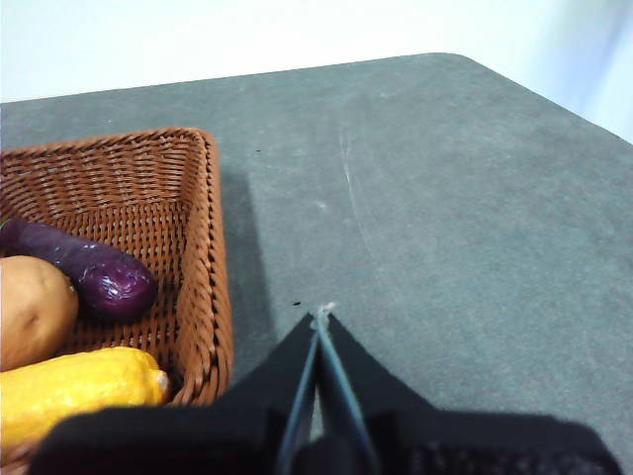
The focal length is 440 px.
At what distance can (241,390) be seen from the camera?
0.084m

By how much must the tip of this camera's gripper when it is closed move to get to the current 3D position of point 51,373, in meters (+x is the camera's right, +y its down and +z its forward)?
(-0.120, 0.031, 0.073)

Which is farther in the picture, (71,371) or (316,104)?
(316,104)

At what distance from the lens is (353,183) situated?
1.387 ft

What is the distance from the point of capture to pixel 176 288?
0.989 feet

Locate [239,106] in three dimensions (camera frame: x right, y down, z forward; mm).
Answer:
(-113, -173, 596)

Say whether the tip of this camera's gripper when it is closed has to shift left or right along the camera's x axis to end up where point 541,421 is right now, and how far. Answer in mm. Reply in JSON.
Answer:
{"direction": "right", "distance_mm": 27}

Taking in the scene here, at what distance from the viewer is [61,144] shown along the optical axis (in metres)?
0.359

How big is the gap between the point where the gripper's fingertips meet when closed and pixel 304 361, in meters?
0.027

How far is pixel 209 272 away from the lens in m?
0.230

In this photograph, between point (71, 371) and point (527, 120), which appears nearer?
point (71, 371)

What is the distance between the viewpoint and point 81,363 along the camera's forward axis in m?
0.199

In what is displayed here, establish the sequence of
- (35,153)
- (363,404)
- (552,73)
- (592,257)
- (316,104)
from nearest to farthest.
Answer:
(363,404) < (592,257) < (35,153) < (316,104) < (552,73)

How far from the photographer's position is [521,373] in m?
0.251

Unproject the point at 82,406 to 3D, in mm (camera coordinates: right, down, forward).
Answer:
(-102, 72, 189)

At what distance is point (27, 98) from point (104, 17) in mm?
167

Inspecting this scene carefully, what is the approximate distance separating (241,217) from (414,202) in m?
0.152

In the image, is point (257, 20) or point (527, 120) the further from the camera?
point (257, 20)

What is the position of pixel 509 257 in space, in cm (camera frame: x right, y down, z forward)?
(13.6, 1.6, 32.9)

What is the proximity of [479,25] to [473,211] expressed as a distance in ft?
1.529

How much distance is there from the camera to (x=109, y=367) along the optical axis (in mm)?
199

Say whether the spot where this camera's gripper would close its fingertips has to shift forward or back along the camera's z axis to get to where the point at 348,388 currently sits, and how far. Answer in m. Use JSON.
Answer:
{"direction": "back", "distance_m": 0.037}

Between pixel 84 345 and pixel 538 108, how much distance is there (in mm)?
540

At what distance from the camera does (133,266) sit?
0.258m

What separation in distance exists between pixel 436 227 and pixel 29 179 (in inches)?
12.88

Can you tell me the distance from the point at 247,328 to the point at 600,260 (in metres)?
0.254

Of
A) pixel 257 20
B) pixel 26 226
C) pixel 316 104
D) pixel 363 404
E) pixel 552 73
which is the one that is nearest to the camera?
pixel 363 404
